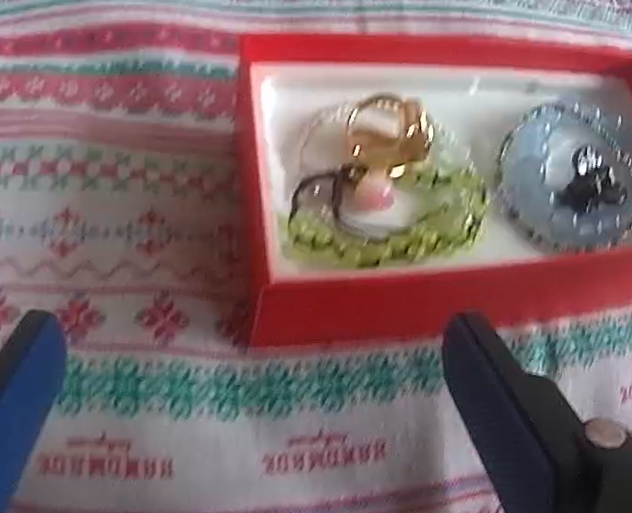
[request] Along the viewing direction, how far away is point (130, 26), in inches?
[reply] Roughly 8.5 in from the viewpoint.
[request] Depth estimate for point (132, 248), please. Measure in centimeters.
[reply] Its depth is about 18.4 cm.
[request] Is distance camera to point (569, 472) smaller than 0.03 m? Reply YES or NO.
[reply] NO
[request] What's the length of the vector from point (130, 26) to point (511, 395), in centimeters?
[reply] About 20.4 cm, straight-line.
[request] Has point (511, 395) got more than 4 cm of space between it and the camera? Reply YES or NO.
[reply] YES
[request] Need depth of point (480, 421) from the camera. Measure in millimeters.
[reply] Approximately 100 mm.
